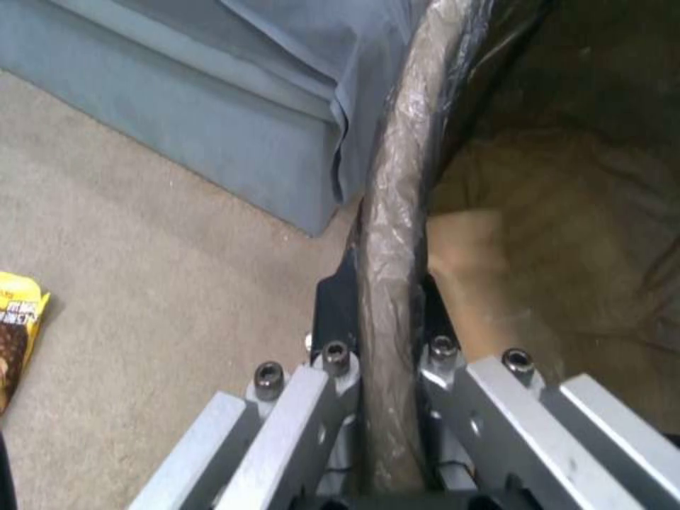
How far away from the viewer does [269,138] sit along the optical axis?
0.500 metres

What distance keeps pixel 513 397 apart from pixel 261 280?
496 millimetres

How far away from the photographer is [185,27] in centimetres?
43.9

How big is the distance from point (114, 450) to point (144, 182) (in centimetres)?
36.2

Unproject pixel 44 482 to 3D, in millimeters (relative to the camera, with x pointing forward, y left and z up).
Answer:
(369, 316, -177)

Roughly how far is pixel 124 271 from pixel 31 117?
15.03 inches

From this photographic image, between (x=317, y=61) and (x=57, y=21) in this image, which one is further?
(x=57, y=21)

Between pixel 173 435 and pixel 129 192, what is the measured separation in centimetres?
35.8

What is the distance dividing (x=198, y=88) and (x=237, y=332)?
0.274m

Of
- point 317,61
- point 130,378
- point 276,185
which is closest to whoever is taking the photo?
point 317,61

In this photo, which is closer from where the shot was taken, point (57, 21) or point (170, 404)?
point (170, 404)

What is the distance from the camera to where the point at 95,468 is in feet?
1.258

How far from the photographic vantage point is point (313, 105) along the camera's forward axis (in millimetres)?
412

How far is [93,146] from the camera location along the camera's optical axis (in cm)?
65.2

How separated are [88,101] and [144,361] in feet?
1.496

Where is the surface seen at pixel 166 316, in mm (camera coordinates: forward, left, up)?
(498, 248, -60)

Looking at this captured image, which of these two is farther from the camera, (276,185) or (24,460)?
(276,185)

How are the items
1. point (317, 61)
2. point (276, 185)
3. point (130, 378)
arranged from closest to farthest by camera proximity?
1. point (317, 61)
2. point (130, 378)
3. point (276, 185)

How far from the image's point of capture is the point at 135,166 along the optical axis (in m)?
0.639

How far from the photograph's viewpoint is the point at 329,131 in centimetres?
44.4

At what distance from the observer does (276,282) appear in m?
0.546

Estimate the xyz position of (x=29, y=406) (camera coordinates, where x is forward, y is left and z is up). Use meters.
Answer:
(0.407, 0.366, -0.129)

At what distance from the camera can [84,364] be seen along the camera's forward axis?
44.7cm
